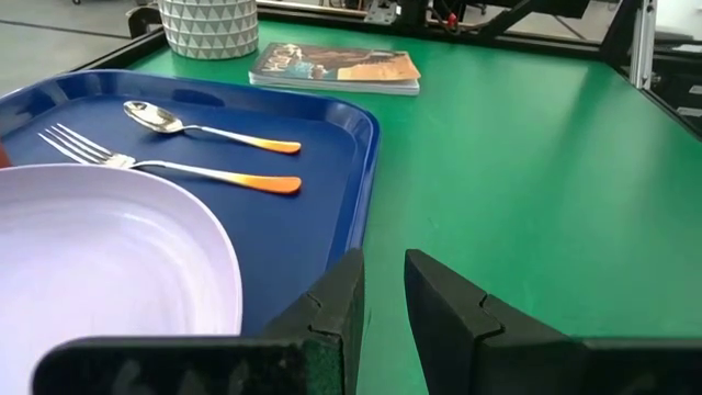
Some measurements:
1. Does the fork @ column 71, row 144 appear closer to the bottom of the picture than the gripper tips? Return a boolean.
False.
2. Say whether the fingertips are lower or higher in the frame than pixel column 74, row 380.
The fingertips are higher in the frame.
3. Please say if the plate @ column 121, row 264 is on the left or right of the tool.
Left.
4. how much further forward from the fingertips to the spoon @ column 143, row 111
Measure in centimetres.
Approximately 32.2 cm.
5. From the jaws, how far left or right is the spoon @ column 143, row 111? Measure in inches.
About 10.1 in left, I think.
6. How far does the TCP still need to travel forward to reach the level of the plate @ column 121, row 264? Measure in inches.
5.4 in forward.
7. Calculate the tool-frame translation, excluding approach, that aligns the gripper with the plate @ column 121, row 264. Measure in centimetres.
Move 18.7 cm left and 8.1 cm down.
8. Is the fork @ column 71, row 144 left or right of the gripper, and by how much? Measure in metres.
Around 0.324 m left.
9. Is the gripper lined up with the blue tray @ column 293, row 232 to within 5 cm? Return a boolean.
False
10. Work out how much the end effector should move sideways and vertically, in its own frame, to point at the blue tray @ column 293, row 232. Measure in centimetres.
Go 6.6 cm left and 8.1 cm down.
